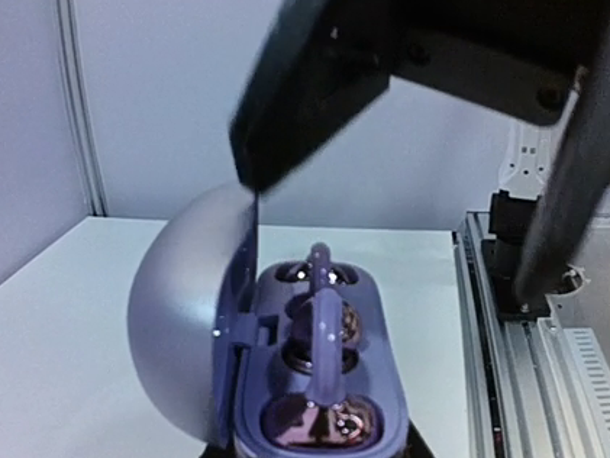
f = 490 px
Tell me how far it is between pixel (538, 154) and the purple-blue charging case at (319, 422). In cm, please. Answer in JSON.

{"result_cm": 52.7}

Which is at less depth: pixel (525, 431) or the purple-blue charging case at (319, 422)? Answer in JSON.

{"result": "purple-blue charging case at (319, 422)"}

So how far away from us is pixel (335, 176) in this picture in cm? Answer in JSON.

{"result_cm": 84.8}

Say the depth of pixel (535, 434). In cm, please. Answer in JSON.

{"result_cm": 40.4}

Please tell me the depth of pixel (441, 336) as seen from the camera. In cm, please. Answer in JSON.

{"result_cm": 55.3}

